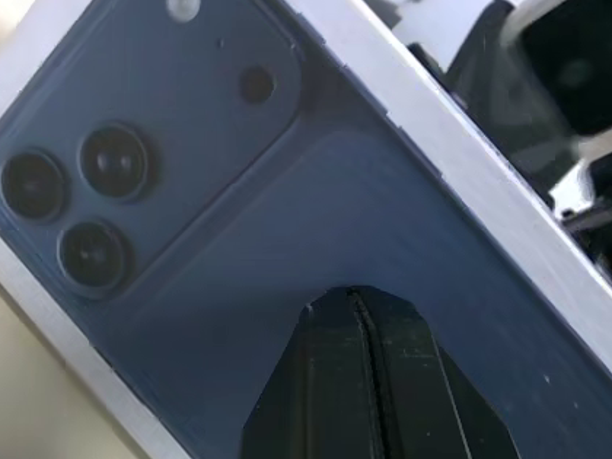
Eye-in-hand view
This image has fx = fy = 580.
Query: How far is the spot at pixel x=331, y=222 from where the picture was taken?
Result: 4.0 in
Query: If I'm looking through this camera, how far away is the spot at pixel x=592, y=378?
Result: 3.7 in
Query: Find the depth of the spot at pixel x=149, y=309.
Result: 4.4 in
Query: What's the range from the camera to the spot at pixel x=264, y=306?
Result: 4.2 in
